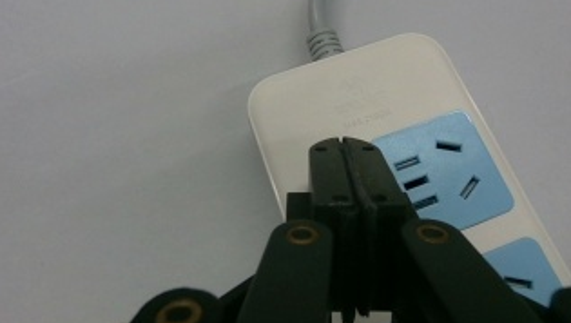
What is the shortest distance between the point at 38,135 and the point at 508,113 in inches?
7.44

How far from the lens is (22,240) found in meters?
0.150

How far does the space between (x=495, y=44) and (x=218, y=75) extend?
4.72 inches

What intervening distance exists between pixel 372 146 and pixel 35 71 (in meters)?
0.148

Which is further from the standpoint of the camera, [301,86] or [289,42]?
[289,42]

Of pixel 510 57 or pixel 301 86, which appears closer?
pixel 301 86

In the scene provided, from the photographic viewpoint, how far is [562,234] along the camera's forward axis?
0.137 meters

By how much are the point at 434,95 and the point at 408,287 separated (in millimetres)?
76

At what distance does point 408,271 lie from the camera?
68 millimetres

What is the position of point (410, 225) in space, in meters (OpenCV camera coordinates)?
(0.024, 0.012, 0.073)

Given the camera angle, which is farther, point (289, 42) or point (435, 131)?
point (289, 42)

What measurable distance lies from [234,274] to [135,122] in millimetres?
73

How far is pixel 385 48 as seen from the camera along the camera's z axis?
132mm

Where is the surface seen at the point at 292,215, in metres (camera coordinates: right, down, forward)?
(0.002, 0.011, 0.085)

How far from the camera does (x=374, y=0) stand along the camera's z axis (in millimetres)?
173

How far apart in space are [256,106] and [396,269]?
0.073 m

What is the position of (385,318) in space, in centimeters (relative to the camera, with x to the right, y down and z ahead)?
(2.2, 3.5, 8.8)

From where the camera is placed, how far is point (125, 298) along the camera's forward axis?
0.141 m

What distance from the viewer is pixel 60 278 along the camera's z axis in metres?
0.145

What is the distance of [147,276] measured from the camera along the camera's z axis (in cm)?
14.3

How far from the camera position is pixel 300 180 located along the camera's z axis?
111 millimetres
